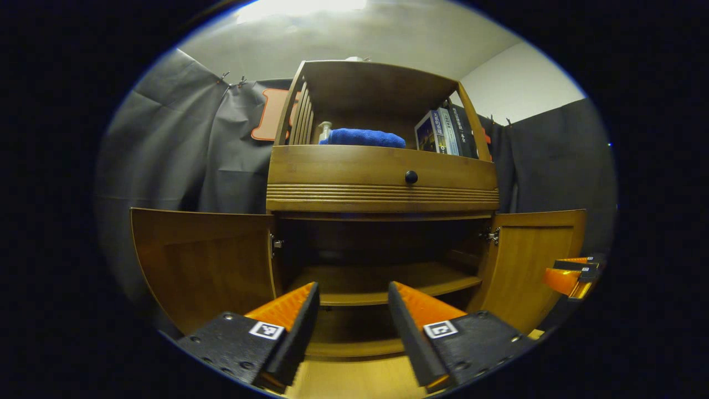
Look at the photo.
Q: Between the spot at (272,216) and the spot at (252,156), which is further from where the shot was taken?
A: I'd go with the spot at (252,156).
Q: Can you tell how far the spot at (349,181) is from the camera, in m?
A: About 0.323 m.
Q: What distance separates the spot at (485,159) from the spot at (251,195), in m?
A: roughly 0.809 m
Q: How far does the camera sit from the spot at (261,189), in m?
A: It's roughly 0.638 m from the lens.
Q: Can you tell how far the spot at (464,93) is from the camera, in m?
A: Estimated at 0.442 m.
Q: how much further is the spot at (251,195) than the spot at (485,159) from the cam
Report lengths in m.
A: Estimated 0.225 m.
